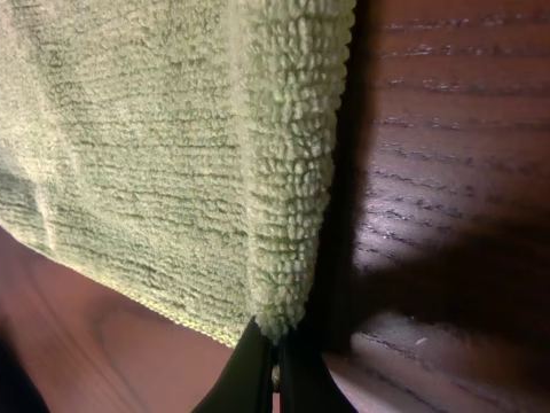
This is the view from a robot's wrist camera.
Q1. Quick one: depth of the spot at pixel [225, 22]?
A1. 7.9cm

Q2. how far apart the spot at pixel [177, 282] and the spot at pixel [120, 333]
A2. 7.6cm

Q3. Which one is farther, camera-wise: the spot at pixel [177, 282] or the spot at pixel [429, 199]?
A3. the spot at pixel [177, 282]

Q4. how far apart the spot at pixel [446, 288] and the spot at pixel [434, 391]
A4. 2.3cm

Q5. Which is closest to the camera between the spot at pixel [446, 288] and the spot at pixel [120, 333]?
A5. the spot at pixel [446, 288]

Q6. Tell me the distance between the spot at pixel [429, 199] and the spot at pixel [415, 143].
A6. 1.0cm

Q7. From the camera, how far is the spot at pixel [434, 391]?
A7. 7.2cm

